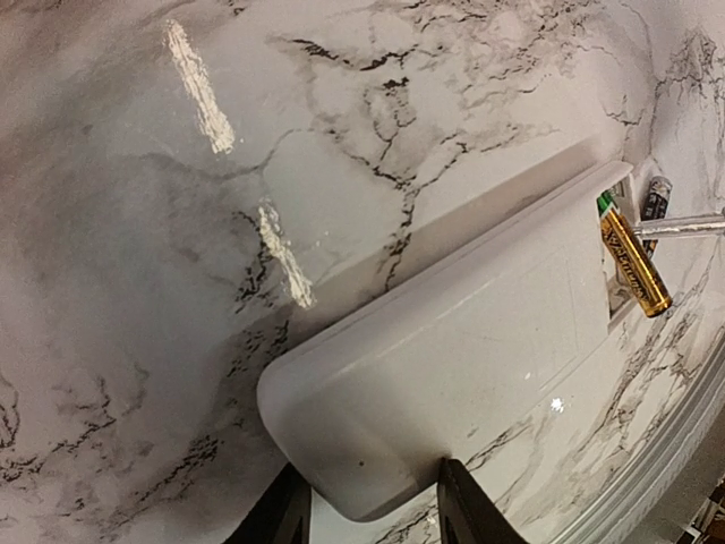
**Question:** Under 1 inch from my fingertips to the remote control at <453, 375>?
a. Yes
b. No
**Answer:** b.

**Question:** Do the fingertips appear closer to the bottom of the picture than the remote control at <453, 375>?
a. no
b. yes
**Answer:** b.

